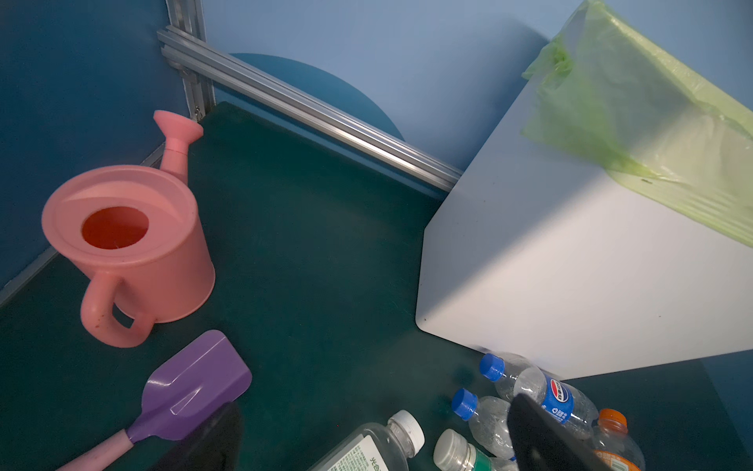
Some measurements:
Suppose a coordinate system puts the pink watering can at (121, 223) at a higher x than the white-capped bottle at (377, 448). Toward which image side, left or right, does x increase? left
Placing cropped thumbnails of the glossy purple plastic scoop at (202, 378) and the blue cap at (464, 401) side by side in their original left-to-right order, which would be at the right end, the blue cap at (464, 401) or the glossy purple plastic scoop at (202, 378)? the blue cap
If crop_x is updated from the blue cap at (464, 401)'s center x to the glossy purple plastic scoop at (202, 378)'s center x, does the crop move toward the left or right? left
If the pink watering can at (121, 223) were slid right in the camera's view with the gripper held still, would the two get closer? yes
